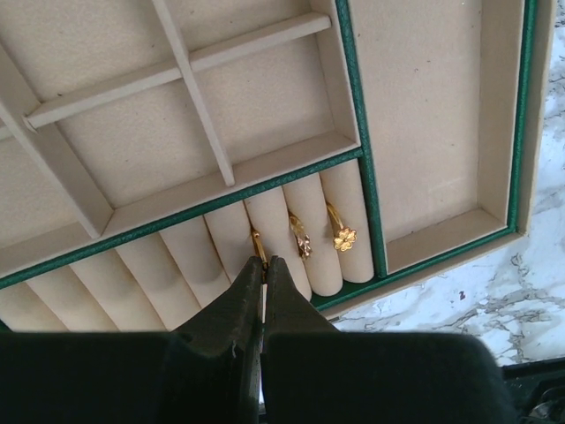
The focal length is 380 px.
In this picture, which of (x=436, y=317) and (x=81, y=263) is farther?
(x=436, y=317)

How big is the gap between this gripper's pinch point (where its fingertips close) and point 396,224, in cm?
6.8

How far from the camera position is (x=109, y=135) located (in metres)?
0.129

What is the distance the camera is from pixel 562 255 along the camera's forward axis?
29.2 cm

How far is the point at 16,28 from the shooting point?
0.108 meters

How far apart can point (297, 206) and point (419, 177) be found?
63 millimetres

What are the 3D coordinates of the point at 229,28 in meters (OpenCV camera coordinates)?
(-0.017, -0.058, 0.122)

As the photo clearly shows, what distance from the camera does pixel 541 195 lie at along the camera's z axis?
25.4 cm

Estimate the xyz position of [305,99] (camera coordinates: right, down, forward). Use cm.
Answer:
(0.8, -4.0, 13.8)

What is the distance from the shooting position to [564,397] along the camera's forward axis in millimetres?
396

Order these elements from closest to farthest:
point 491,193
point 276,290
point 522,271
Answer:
point 276,290 → point 491,193 → point 522,271

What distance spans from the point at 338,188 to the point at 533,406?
40.6 centimetres

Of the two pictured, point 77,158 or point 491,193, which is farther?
point 491,193

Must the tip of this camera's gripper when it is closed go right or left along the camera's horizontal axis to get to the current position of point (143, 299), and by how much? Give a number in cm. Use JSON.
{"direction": "left", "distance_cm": 4.8}

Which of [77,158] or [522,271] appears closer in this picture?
[77,158]

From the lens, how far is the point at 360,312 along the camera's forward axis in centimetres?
26.4

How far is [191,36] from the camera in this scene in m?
0.120

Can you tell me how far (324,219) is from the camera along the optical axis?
149 millimetres

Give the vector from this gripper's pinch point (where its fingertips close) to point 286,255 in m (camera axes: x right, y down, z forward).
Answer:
(0.007, -0.003, 0.004)

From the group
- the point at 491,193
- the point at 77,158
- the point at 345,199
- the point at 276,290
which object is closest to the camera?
the point at 276,290

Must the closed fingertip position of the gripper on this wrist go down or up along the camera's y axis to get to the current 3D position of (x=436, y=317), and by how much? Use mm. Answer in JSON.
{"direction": "down", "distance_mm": 60}

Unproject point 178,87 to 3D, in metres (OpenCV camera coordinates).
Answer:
(-0.034, -0.041, 0.126)

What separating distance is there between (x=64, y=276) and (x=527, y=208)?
19.0cm

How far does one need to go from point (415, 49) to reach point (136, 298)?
0.464 ft

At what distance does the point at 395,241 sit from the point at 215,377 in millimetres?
148

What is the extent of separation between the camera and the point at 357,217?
0.152m

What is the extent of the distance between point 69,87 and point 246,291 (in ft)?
0.274
